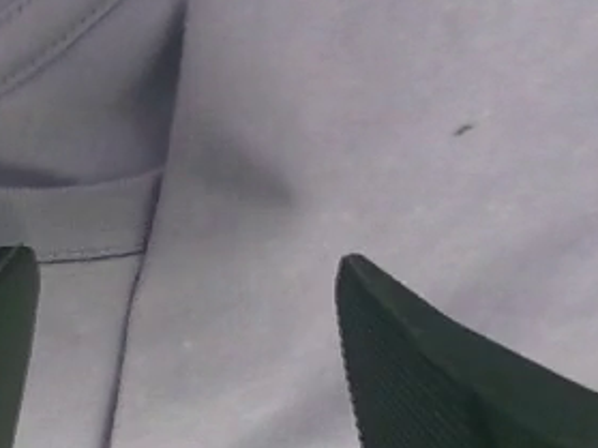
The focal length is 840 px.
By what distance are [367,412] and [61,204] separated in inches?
2.77

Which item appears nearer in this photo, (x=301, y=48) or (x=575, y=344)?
(x=301, y=48)

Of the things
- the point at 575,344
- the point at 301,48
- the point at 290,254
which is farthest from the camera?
the point at 575,344

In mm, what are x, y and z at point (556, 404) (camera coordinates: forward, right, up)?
(85, 24, -17)

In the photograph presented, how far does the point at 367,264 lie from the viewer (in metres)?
0.138

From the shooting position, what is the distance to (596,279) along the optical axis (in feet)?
0.686

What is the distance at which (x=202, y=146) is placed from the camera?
0.526ft

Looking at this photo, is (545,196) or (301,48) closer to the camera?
(301,48)

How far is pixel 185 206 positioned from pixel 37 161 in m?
0.031

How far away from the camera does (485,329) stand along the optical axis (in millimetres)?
206

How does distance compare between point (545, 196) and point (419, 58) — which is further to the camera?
point (545, 196)

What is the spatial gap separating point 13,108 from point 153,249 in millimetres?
41

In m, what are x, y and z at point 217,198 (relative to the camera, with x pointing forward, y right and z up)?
(0.167, -0.016, 0.005)

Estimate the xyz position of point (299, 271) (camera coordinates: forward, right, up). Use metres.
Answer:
(0.182, 0.000, -0.010)

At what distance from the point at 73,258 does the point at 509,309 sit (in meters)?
0.102

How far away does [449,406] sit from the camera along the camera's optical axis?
0.087 meters

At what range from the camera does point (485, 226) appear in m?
0.191

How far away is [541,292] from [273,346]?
0.065 meters

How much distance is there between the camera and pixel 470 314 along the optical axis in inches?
7.94

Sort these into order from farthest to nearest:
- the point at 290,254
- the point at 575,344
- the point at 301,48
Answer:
the point at 575,344, the point at 290,254, the point at 301,48

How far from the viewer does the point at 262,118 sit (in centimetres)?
16.2

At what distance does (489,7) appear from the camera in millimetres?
166

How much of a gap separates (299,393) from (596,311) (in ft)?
0.250
